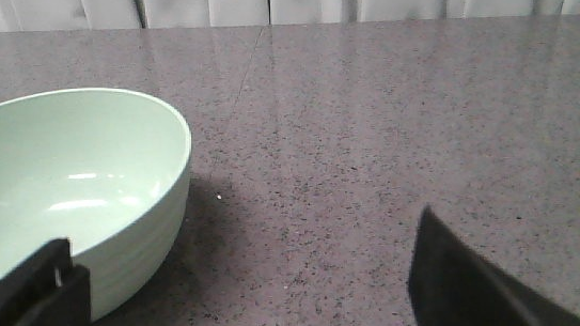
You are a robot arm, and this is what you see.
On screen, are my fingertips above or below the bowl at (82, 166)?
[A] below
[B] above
[A]
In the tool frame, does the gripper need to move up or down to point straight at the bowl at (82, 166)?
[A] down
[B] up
[A]
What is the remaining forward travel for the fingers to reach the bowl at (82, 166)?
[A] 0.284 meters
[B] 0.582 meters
[A]
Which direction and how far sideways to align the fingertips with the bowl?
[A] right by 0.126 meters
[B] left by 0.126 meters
[B]
